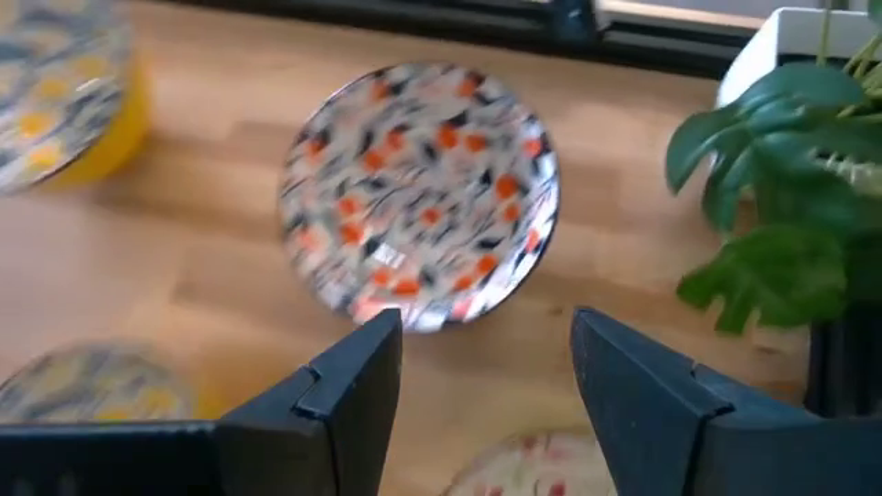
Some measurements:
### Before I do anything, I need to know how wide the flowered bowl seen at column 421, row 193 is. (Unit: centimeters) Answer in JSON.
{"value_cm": 12.2}

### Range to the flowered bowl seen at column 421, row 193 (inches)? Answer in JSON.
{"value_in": 8.4}

